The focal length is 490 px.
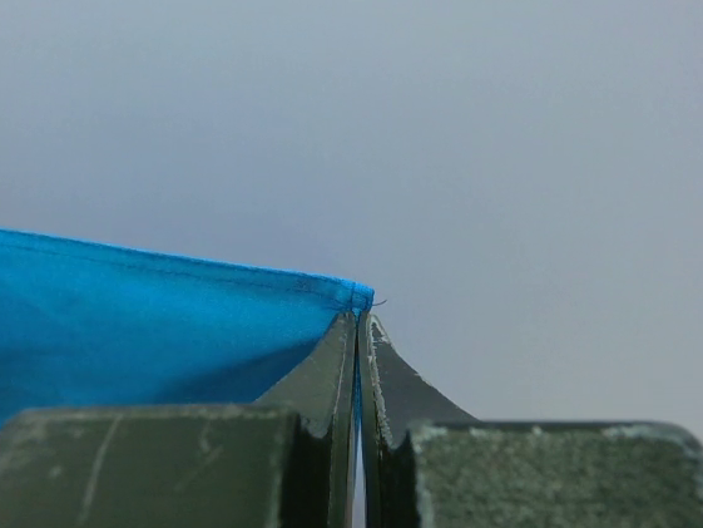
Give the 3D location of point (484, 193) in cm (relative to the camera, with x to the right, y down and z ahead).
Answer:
(7.9, -4.2, 29.3)

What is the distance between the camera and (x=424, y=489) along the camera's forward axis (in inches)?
1.23

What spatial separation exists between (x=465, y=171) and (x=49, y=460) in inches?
11.11

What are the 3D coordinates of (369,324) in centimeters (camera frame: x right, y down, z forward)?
(0.5, 1.6, 13.4)

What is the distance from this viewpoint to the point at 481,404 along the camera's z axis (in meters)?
0.296

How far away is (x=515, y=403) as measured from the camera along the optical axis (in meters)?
0.296

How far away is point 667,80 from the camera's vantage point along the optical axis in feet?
0.968

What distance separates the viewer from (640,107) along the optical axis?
29.5 cm

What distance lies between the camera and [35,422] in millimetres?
34

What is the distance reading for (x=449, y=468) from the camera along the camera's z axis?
3.1 centimetres

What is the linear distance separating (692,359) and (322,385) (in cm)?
30.0

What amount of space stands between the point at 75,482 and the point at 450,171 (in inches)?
11.01

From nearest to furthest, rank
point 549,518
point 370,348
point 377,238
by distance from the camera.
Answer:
1. point 549,518
2. point 370,348
3. point 377,238

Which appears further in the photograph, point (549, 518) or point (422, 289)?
point (422, 289)

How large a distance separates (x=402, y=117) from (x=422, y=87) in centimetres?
2.2

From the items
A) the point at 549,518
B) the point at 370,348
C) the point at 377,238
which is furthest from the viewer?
the point at 377,238

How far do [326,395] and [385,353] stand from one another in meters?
0.027

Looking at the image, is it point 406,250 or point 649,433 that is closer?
point 649,433

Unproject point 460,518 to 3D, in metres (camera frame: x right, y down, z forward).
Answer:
(0.007, 0.015, 0.030)

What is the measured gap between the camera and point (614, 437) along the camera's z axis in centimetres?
3.3

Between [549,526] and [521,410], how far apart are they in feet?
0.954

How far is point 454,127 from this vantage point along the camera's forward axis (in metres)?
0.291
